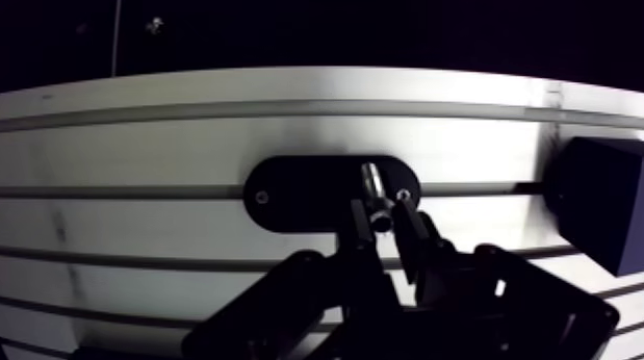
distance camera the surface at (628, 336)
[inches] That's 12 inches.
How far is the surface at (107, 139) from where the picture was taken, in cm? Roughly 23 centimeters from the viewpoint.
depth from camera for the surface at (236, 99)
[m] 0.22 meters.
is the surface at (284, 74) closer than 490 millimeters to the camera Yes.
